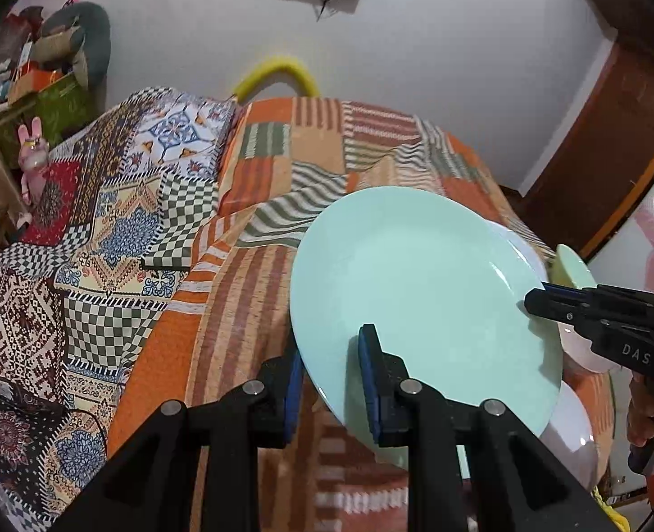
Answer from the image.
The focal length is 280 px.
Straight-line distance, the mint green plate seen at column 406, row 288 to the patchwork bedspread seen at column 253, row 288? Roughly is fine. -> In the real scene, the mint green plate seen at column 406, row 288 and the patchwork bedspread seen at column 253, row 288 are separated by 17 cm, point to point.
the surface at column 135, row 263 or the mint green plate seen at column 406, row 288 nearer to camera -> From the camera's viewpoint, the closer of the surface at column 135, row 263 and the mint green plate seen at column 406, row 288 is the mint green plate seen at column 406, row 288.
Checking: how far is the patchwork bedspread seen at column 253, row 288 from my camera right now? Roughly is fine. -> Looking through the camera, the patchwork bedspread seen at column 253, row 288 is about 27 cm away.
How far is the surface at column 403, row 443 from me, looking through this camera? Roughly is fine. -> Along the camera's viewing axis, the surface at column 403, row 443 is 6 cm out.
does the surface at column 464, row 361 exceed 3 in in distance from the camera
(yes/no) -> Yes
